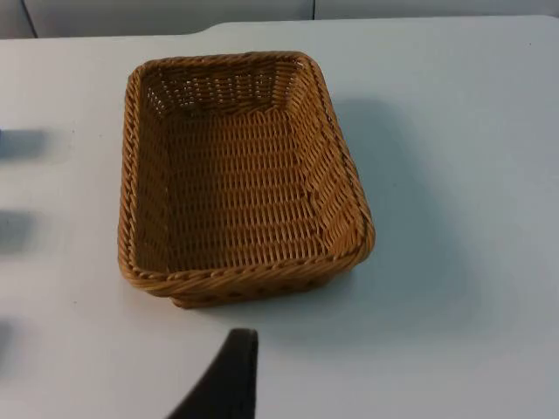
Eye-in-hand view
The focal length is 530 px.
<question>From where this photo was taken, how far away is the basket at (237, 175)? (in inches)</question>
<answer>Roughly 20.8 in.</answer>
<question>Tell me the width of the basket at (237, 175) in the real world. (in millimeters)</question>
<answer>I'd estimate 195 mm.</answer>
